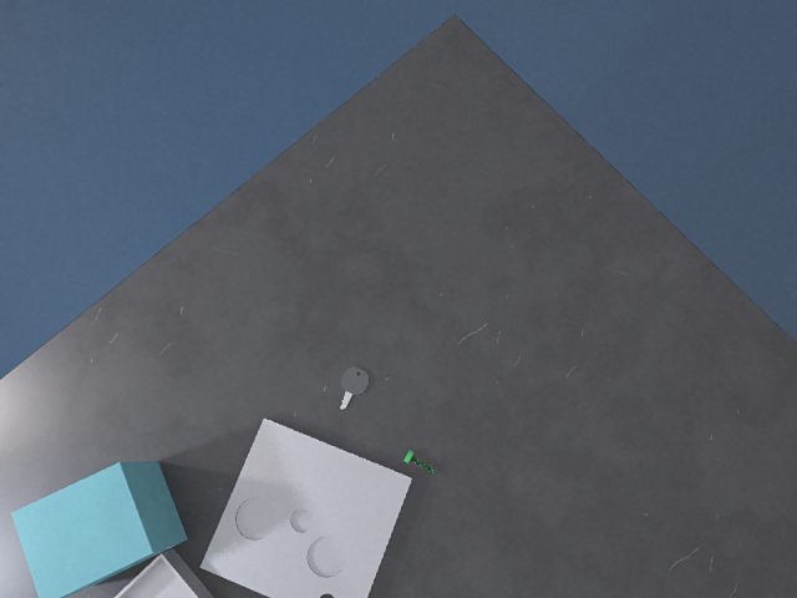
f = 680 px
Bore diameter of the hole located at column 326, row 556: 0.038 meters
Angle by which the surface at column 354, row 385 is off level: 0°
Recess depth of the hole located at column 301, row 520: 0.005 meters
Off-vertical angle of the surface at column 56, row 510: 90°
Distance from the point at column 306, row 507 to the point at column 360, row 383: 0.135 meters
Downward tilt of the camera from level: 77°
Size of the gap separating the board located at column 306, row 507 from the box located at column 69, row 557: 0.025 meters
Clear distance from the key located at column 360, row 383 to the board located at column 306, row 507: 0.038 meters
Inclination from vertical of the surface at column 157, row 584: 90°
